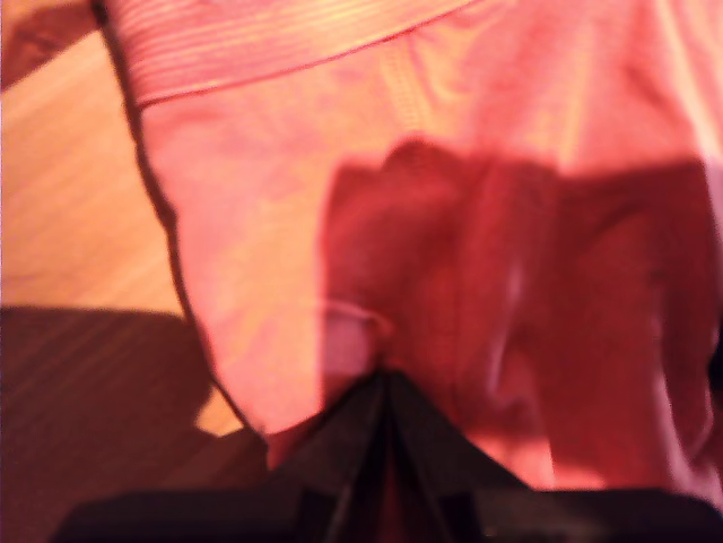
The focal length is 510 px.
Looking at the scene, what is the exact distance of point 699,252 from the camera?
0.135 m

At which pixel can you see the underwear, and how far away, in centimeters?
(453,227), 12.4 centimeters

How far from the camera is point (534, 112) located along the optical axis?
0.421 feet

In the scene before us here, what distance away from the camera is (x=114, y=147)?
4.72 inches

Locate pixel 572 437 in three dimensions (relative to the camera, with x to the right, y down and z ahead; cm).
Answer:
(5.0, 3.9, 13.0)

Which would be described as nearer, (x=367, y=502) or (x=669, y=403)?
(x=367, y=502)

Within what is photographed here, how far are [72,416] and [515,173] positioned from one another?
0.119 metres

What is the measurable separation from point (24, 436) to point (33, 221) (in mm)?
49

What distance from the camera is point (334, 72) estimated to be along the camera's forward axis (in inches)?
4.62

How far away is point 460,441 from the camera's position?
0.306 feet

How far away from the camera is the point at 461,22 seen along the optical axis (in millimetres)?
126

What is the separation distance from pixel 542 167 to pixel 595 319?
41 mm

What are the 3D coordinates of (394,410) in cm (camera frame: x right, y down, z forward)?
(0.4, 2.8, 11.0)

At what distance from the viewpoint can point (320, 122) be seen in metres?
0.116

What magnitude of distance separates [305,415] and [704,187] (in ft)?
0.387

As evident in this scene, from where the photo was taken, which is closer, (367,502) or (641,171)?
(367,502)

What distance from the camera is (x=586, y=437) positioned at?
130 millimetres
